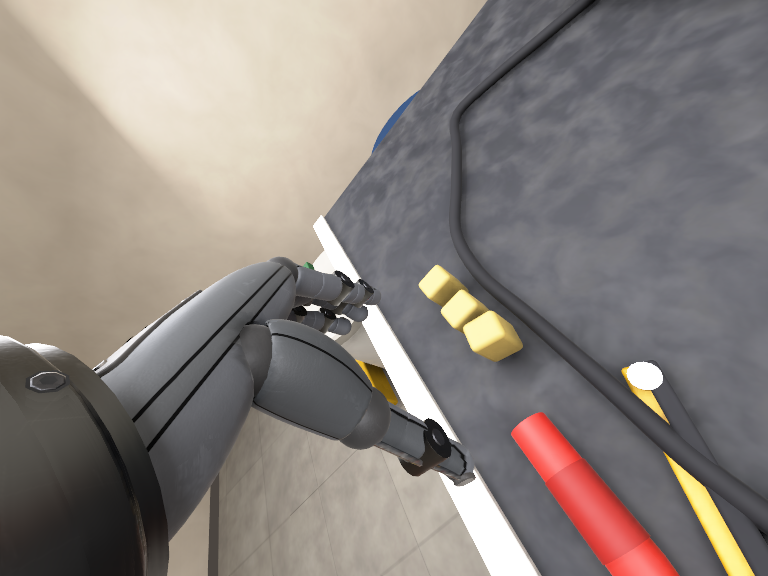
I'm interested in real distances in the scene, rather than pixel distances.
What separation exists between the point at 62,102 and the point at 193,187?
57.8 centimetres

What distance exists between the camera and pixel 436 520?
3.605 feet

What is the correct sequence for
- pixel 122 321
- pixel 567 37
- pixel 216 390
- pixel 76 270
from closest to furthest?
1. pixel 216 390
2. pixel 567 37
3. pixel 76 270
4. pixel 122 321

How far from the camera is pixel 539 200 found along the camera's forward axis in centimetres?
34.5

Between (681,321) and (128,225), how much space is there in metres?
2.287

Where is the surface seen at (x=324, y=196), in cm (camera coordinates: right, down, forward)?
(-40.8, -62.8, 207.3)

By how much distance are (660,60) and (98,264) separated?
8.059 ft

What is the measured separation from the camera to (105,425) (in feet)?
0.140

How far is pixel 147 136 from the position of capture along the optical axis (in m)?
1.540

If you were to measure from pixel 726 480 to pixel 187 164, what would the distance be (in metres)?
2.126

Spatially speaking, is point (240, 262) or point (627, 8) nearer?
point (627, 8)

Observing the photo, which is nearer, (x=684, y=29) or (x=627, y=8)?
(x=684, y=29)

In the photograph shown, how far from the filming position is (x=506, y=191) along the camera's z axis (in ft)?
1.252

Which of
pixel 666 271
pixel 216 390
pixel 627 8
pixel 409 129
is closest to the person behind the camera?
pixel 216 390

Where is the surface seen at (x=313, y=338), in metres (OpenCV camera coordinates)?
(-0.019, 0.014, 0.082)

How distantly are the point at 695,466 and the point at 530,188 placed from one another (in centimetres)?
28.7

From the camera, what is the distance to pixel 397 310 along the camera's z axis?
16.99 inches

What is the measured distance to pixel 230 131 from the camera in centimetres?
166.2

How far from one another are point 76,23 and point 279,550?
2.574 metres

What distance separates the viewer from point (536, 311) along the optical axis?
0.984 ft

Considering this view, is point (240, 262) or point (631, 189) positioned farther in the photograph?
point (240, 262)

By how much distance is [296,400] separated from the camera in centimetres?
7.6

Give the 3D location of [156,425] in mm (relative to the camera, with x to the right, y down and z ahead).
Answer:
(-38, 23, 51)
